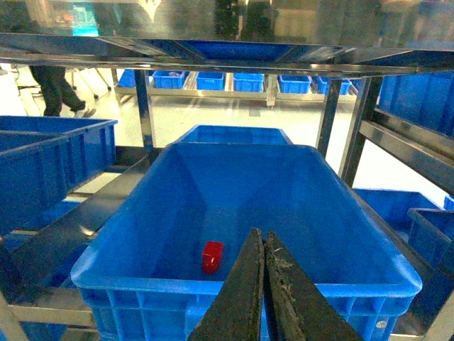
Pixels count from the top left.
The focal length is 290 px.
width of the red block in scene:
0.034 m
the red block major axis length:
0.057 m
the dark blue ribbed crate or the red block farther away:
the red block
